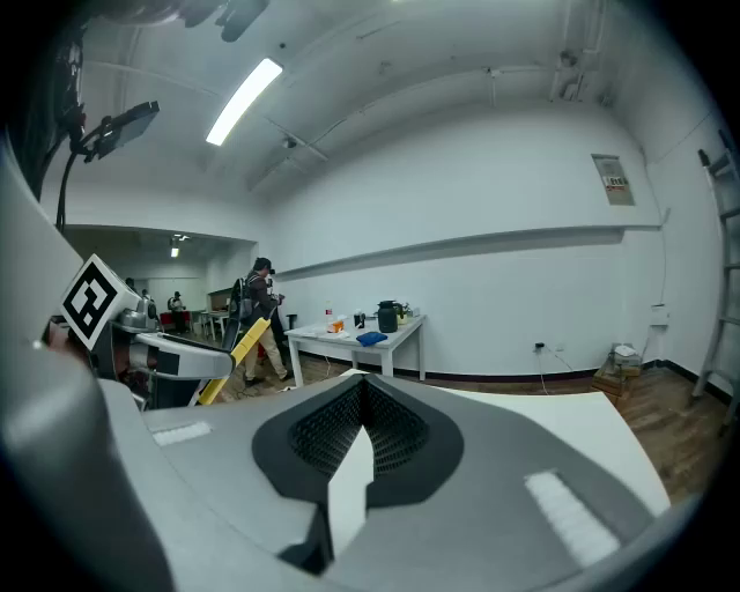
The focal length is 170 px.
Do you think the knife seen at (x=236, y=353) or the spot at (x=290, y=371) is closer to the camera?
The knife seen at (x=236, y=353)

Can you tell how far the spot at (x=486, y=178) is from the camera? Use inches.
47.4 inches

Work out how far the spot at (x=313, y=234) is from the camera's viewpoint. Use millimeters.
2229 millimeters

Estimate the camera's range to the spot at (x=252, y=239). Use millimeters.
2630 millimeters

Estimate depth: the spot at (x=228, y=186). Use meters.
2.187 meters

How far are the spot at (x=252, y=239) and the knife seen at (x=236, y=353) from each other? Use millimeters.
3269 millimeters

